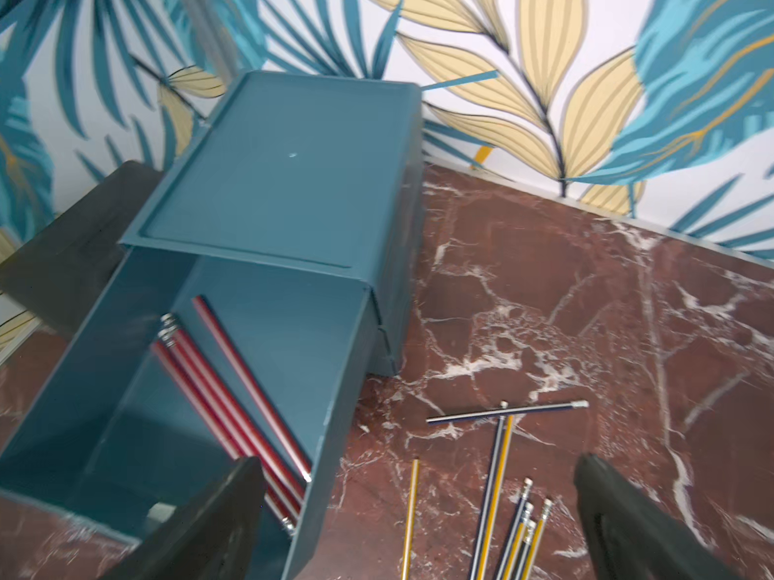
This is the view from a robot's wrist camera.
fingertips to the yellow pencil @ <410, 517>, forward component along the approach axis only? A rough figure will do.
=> 14 cm
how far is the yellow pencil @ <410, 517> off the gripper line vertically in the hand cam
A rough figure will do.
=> down 26 cm
